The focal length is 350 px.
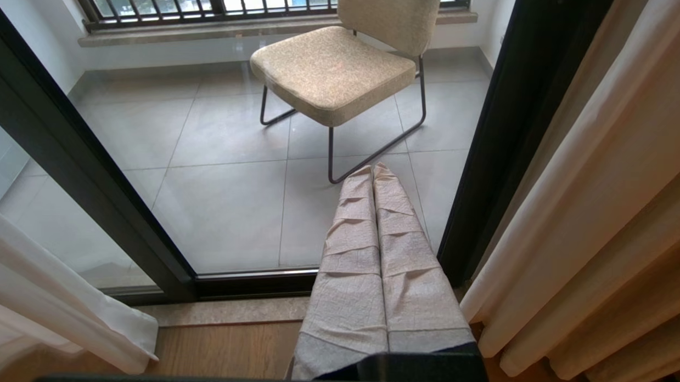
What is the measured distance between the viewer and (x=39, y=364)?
3.535 ft

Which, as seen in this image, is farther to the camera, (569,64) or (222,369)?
(222,369)

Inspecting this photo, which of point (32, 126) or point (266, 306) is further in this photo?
point (266, 306)

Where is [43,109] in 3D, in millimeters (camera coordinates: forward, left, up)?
(635, 520, 145)

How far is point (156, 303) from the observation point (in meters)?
1.168

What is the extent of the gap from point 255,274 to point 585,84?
98.3 centimetres

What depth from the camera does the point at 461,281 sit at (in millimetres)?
1047

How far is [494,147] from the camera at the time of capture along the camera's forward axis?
0.741m

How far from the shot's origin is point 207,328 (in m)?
1.111

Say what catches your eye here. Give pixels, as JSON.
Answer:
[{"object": "thick curtain", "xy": [598, 188]}]

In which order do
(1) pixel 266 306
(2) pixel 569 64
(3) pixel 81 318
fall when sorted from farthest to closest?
1. (1) pixel 266 306
2. (3) pixel 81 318
3. (2) pixel 569 64

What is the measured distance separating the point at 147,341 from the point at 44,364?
33.1cm

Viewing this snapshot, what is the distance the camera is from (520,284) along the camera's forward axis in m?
0.723

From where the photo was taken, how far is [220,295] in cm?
116.8

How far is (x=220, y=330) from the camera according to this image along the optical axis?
110.2cm

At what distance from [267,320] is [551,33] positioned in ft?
3.342

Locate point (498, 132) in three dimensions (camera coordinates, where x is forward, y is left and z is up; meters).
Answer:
(0.717, -0.322, 0.115)

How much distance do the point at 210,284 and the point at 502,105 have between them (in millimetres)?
972
